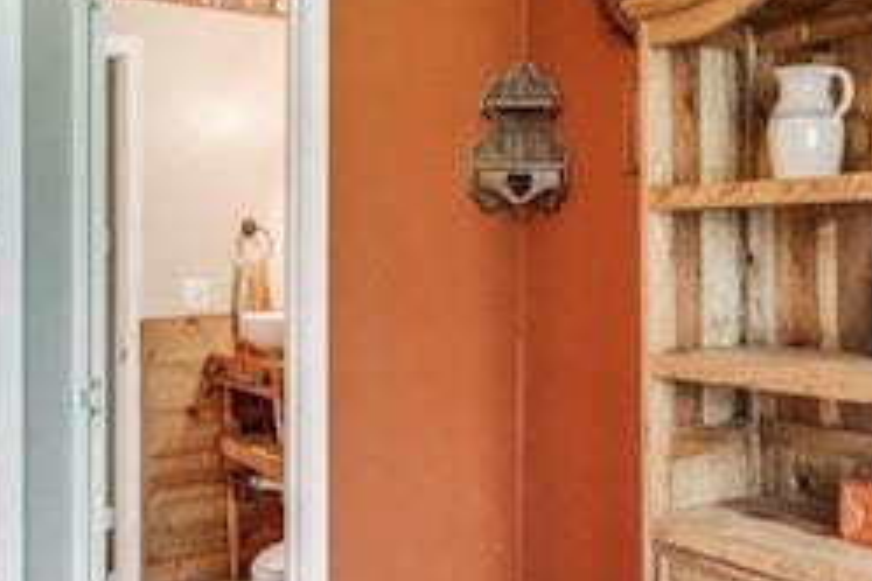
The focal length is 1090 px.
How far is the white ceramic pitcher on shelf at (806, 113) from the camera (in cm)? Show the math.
Edge pixels: (811, 62), (811, 179)
Real size ~ 23.7 cm
Size in pixels = 179 - 62 = 117 px
Depth = focal length * real size / size in pixels = 1090 * 23.7 / 117 = 220.8 cm
